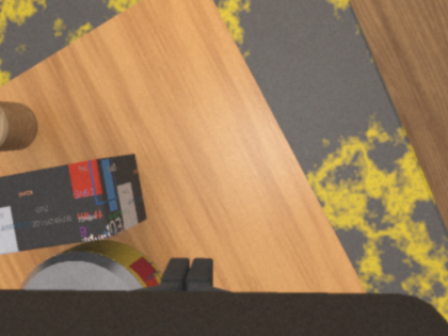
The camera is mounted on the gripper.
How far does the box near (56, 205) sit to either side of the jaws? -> 75 mm left
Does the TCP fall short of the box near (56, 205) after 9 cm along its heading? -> No
